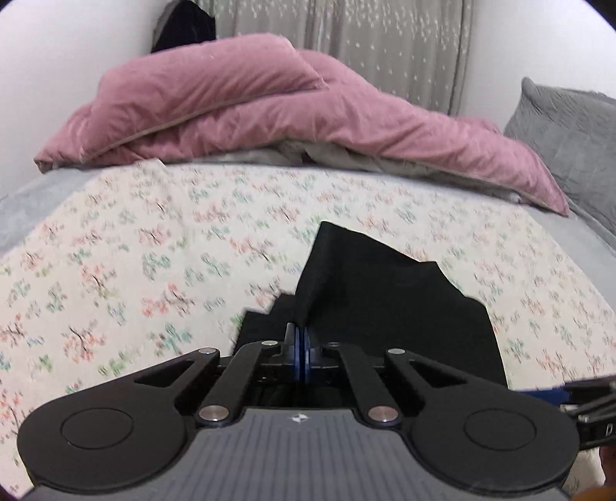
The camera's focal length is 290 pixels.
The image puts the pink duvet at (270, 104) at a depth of 0.614 meters.
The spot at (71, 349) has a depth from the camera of 0.204 meters.
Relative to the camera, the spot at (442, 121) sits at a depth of 0.737 meters.
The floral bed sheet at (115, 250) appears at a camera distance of 0.336 meters.
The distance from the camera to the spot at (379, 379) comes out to 0.076 meters.
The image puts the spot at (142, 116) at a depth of 0.560 meters.
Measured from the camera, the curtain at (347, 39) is 1.757 meters away.
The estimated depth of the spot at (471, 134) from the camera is 0.740 meters.
